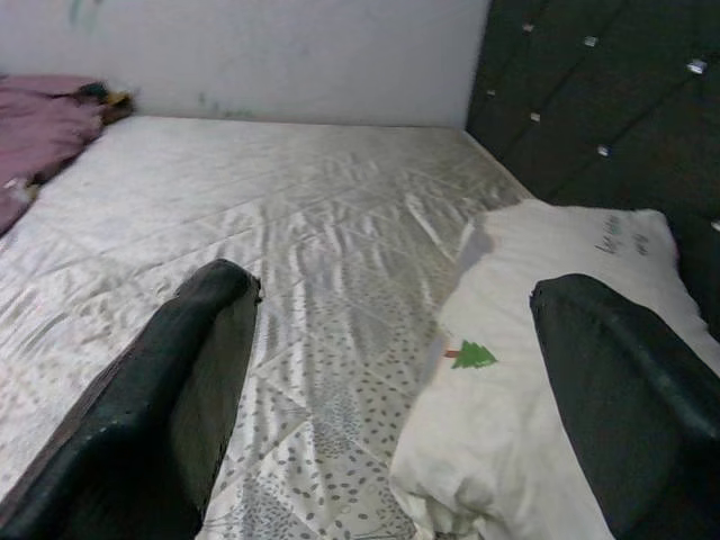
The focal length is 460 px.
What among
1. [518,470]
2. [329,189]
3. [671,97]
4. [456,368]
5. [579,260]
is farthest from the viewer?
[329,189]

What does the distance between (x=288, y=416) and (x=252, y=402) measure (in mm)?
48

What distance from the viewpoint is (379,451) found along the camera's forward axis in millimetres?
499

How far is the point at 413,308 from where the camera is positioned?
71.7 centimetres

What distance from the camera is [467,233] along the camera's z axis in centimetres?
77.3

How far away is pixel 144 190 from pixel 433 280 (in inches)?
25.07

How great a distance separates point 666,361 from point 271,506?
1.482ft

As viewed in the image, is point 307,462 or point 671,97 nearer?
point 307,462

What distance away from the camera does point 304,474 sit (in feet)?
1.540

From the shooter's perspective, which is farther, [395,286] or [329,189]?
[329,189]

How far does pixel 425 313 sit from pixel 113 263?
1.685 ft

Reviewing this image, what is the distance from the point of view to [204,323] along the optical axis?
7.2 cm

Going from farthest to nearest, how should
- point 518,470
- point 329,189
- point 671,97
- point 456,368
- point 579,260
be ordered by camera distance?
point 329,189 > point 671,97 > point 579,260 > point 456,368 > point 518,470

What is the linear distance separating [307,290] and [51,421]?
367 mm

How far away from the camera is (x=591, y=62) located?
0.905 m

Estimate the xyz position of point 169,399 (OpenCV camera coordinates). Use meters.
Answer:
(-0.025, 0.018, 0.060)

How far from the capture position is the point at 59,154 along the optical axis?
3.342 ft

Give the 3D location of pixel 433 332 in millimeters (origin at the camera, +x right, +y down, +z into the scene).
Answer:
(108, 101, 676)

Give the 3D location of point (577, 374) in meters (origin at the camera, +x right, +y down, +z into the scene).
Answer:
(0.042, 0.021, 0.088)

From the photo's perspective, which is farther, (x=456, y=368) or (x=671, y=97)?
(x=671, y=97)

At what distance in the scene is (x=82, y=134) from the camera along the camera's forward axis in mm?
1127

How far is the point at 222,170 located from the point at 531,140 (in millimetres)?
755

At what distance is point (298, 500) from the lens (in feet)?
1.463
